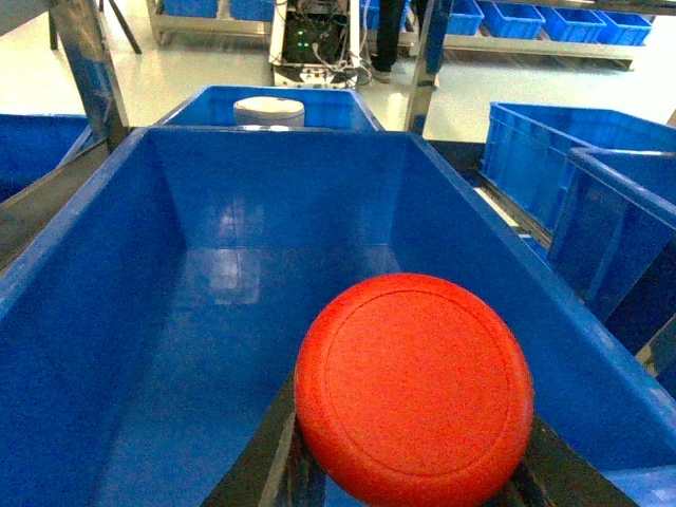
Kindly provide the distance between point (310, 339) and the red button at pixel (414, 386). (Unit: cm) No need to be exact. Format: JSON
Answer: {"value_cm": 2}
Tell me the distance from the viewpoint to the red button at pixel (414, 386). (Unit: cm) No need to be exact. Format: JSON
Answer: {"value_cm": 6}
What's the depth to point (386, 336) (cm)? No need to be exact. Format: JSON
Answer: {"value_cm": 7}
